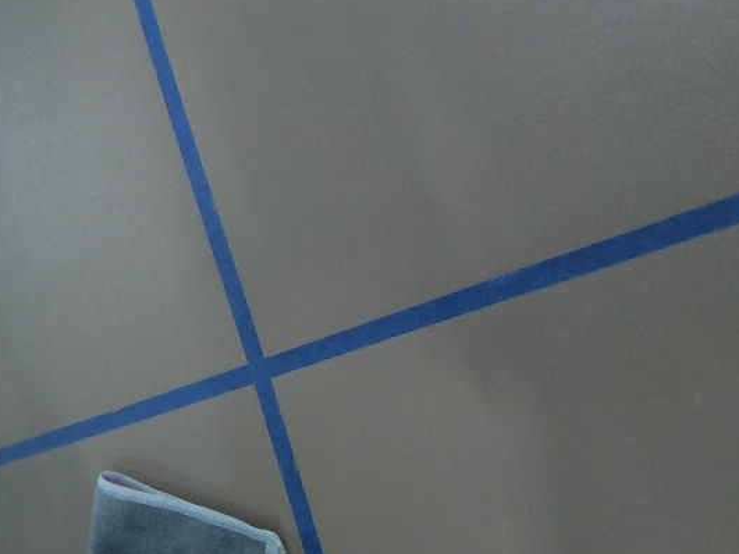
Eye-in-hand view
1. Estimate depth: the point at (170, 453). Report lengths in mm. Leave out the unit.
333
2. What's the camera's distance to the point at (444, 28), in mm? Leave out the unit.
270
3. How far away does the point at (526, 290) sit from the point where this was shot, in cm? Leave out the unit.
25.9
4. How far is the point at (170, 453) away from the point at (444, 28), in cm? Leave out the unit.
24.7
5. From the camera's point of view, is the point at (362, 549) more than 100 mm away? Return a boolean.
true
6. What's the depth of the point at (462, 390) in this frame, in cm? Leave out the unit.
27.0
